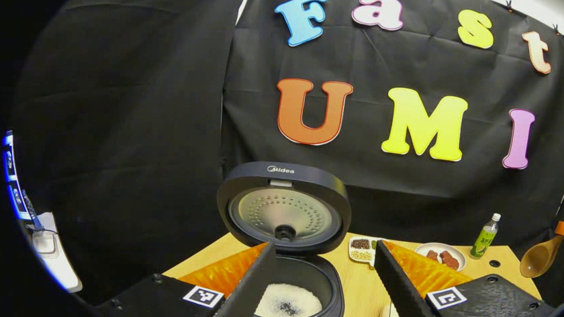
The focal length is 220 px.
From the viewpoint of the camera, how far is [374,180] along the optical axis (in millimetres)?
761

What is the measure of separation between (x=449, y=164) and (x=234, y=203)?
0.78 m

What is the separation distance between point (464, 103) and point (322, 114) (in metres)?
0.58

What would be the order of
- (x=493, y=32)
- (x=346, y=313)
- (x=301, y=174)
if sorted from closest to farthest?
(x=301, y=174)
(x=346, y=313)
(x=493, y=32)

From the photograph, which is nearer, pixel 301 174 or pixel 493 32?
pixel 301 174

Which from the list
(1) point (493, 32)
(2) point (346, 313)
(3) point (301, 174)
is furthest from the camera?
(1) point (493, 32)

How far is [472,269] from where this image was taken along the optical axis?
379mm

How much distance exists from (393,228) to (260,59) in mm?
1011

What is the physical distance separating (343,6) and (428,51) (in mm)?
431

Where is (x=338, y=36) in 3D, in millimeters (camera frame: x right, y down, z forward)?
(198, -569, 726)

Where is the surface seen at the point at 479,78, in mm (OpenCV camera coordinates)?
(743, -367, 509)

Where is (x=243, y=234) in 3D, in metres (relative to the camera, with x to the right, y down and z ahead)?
(-0.079, 0.161, 0.381)

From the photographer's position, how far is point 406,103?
672mm

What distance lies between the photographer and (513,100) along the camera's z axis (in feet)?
1.47

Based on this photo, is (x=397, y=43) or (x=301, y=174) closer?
(x=301, y=174)

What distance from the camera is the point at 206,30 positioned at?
2.436ft

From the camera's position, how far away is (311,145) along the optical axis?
83.8 centimetres

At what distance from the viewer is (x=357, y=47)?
0.70m

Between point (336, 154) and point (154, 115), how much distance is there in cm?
73.4

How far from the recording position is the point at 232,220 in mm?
360

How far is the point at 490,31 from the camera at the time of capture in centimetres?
40.6

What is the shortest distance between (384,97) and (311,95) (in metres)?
0.29

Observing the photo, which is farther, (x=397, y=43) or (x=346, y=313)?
(x=397, y=43)
